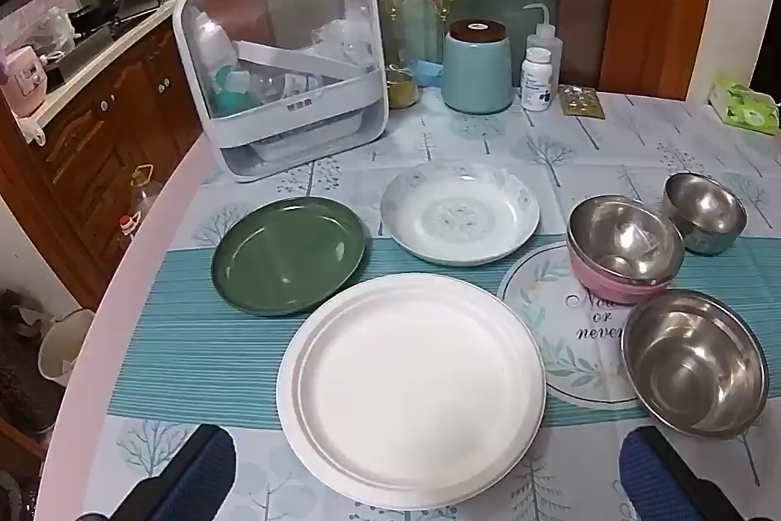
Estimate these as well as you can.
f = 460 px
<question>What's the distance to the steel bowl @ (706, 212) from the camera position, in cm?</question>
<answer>47.4 centimeters</answer>
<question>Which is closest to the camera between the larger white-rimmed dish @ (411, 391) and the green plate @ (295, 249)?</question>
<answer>the larger white-rimmed dish</answer>
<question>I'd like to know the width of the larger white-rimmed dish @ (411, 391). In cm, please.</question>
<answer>22.3 centimeters</answer>
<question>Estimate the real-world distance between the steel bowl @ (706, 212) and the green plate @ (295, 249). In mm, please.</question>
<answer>488 millimeters</answer>
